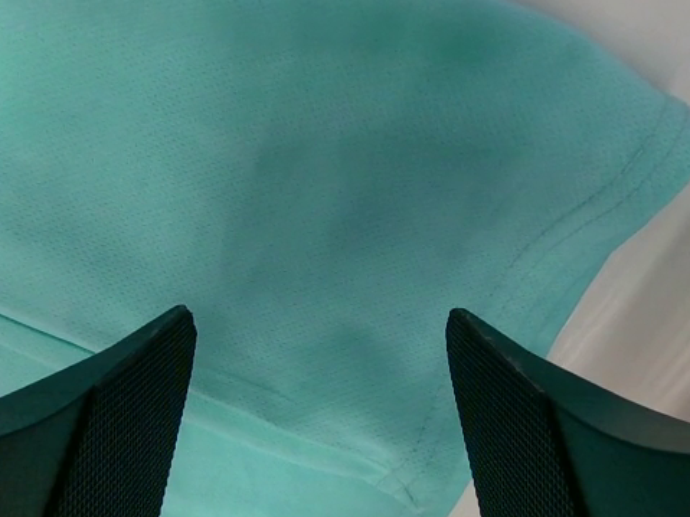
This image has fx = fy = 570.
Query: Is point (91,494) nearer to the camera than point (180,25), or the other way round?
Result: Point (91,494)
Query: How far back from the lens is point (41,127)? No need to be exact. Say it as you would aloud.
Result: Six inches
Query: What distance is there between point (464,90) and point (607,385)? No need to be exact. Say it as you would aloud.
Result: Four inches
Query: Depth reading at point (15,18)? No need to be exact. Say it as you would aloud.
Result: Six inches
